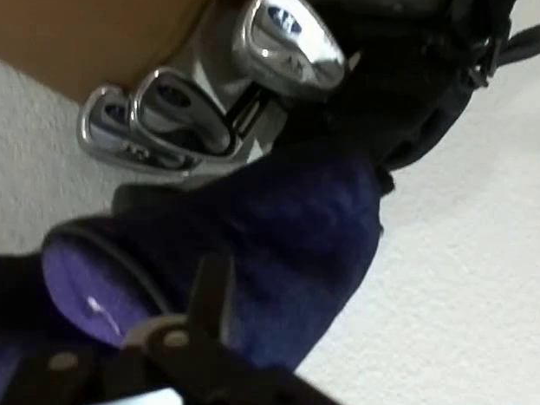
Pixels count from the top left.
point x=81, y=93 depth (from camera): 46.6 centimetres
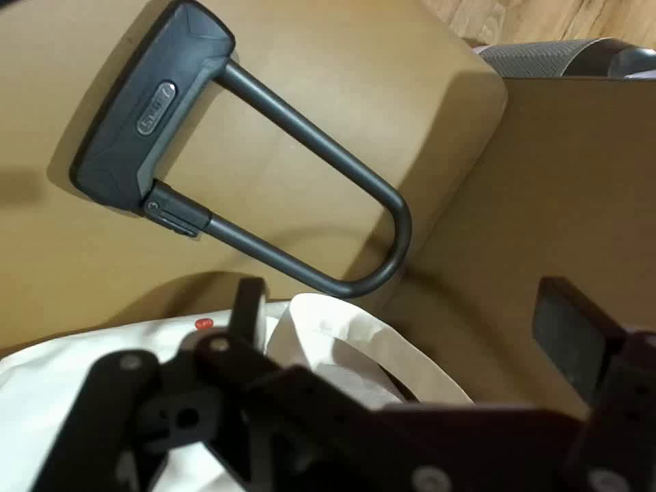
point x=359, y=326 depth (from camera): 37.1 centimetres
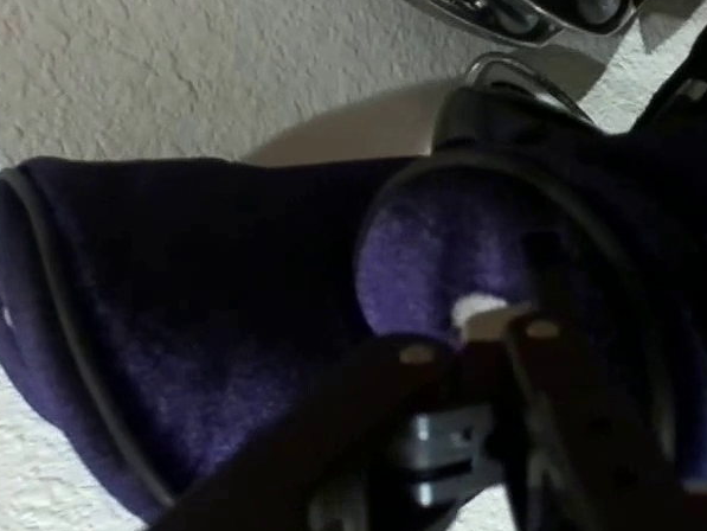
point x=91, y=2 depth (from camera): 34.0 centimetres
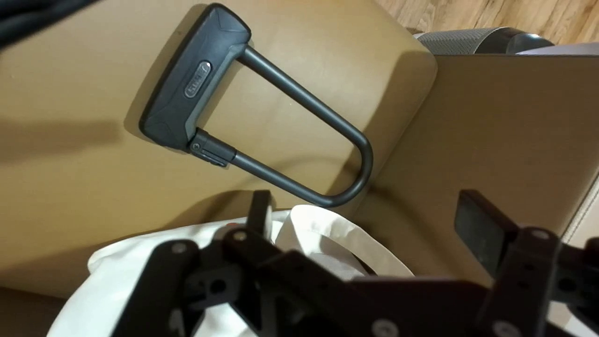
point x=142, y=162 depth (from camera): 34.0 centimetres
